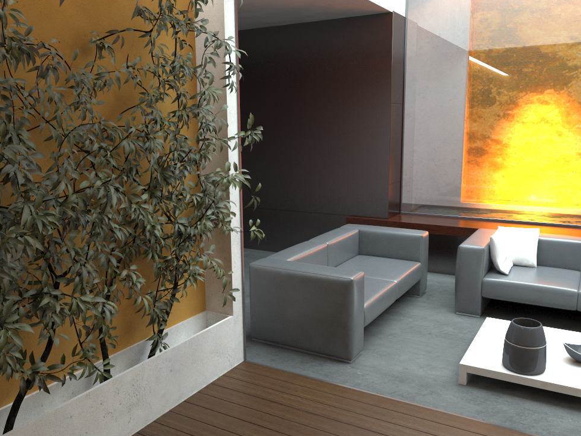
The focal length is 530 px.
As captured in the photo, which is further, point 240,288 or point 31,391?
point 240,288

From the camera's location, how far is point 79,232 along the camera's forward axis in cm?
240

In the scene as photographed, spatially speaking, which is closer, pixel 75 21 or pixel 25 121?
pixel 25 121

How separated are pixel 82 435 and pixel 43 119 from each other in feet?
5.28

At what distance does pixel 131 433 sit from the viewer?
3018 mm

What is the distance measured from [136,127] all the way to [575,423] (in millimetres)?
3053

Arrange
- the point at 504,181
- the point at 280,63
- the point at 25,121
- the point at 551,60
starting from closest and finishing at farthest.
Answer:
1. the point at 25,121
2. the point at 551,60
3. the point at 504,181
4. the point at 280,63

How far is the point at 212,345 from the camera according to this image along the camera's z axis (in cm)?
362

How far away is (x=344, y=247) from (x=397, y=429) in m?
2.43

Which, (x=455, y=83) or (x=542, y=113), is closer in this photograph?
(x=542, y=113)

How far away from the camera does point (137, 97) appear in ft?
10.5

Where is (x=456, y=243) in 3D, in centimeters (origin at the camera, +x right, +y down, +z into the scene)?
(191, 29, 613)

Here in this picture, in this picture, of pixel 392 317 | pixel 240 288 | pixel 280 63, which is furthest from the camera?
pixel 280 63

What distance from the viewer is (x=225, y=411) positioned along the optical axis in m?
3.27

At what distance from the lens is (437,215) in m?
6.66

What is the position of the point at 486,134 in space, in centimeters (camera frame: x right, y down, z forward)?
(229, -97, 623)

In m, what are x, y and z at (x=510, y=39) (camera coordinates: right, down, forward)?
(2.45, -1.99, 5.95)

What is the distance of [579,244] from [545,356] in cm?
195

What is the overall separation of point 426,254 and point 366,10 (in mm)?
2813

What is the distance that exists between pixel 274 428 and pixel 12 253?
1808 mm

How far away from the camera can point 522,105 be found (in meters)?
5.99

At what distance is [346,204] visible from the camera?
6.74m

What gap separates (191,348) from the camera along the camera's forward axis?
3.43 meters
